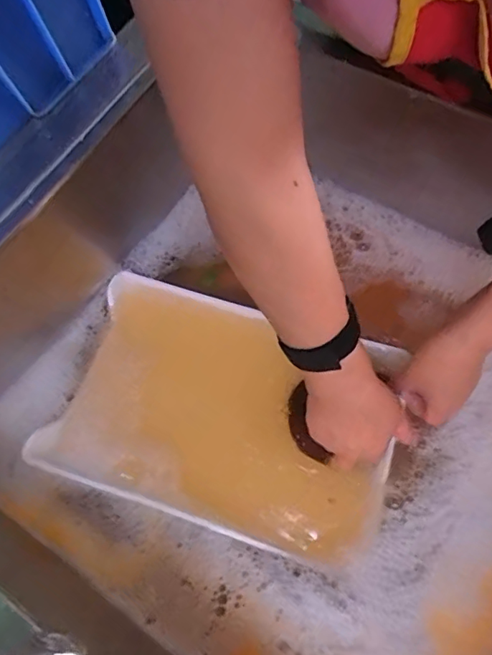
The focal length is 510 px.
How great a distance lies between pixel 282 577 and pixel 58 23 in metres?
0.539

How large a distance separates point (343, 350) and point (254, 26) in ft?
0.777

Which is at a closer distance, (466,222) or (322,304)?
(322,304)

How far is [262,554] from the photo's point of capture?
1.532 feet

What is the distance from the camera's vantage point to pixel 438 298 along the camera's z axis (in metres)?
0.567

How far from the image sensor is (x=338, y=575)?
1.487ft

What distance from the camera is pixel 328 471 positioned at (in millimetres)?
507

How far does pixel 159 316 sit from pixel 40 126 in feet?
0.738

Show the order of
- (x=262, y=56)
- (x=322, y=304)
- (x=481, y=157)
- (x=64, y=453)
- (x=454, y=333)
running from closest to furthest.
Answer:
(x=262, y=56) < (x=322, y=304) < (x=454, y=333) < (x=64, y=453) < (x=481, y=157)

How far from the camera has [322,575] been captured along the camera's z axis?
17.90 inches

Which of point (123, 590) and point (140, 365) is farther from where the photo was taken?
point (140, 365)

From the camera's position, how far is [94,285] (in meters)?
0.581

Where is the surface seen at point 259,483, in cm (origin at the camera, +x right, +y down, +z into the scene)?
(1.4, 15.5, 50.4)

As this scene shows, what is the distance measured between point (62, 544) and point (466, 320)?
0.414 metres

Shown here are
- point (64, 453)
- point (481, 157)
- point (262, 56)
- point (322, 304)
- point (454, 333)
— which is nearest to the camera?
point (262, 56)

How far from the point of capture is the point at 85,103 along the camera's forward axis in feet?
1.571

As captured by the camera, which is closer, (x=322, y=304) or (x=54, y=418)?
(x=322, y=304)

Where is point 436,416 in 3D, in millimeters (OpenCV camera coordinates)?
(187, 87, 497)

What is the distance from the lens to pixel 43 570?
459 mm

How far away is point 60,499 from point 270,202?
1.189 ft

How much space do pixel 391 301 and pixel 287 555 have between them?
0.290 metres

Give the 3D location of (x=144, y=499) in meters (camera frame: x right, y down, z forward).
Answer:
(-0.098, 0.166, 0.487)

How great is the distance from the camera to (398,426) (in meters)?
0.477
